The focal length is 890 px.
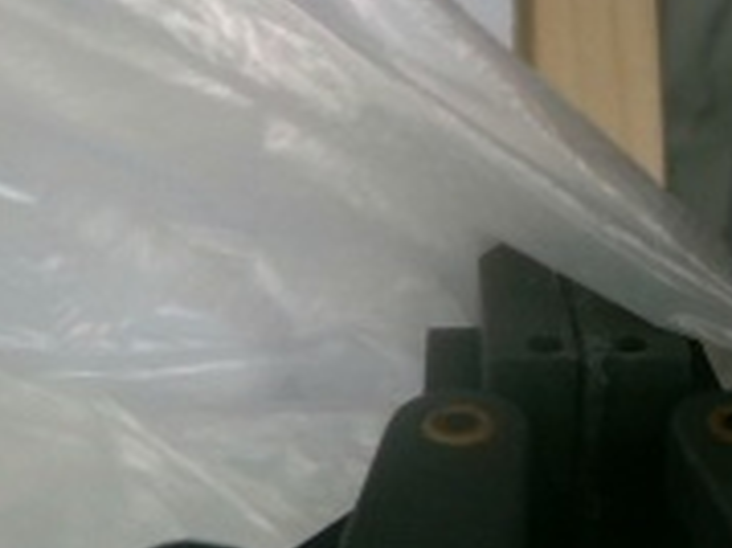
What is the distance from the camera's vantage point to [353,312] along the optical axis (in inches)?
4.77

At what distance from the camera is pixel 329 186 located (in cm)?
11.7

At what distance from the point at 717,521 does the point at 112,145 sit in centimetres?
8.8

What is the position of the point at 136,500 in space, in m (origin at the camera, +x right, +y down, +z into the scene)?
(-0.030, 0.030, 0.124)

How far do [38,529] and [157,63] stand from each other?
6.4 cm

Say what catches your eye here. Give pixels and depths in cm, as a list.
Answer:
- bag (14, 145): 12.1 cm

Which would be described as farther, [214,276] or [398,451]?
[214,276]

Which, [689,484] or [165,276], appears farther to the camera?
[165,276]

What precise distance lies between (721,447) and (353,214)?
0.06 meters

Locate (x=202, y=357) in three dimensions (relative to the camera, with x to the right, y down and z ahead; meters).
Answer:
(-0.022, 0.011, 0.125)

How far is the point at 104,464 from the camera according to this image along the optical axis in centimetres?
12.5

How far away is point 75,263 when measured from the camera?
0.410ft

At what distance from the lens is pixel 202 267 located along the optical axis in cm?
12.3

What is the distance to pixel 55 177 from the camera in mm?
122

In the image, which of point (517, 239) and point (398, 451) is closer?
point (398, 451)

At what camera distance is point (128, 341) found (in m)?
0.13

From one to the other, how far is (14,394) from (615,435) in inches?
3.41

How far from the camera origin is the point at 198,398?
126 millimetres
